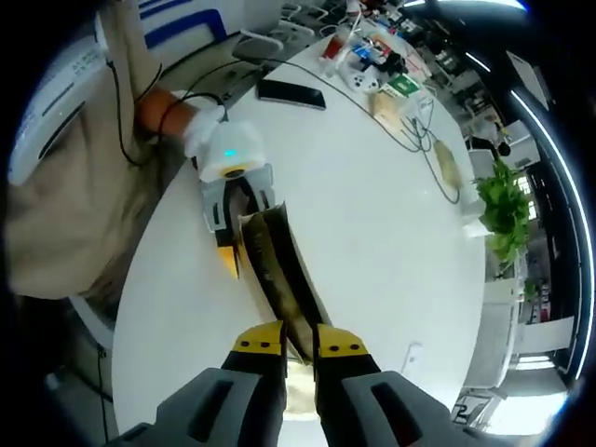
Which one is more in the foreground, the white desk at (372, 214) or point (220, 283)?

Point (220, 283).

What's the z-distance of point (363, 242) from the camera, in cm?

Approx. 36.5 centimeters.

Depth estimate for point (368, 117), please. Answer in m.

Approx. 0.484 meters.

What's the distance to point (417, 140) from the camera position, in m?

Approx. 0.589 meters.

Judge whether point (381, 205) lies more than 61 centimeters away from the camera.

No.

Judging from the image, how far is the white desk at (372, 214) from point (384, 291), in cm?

Approx. 15.8 centimeters.

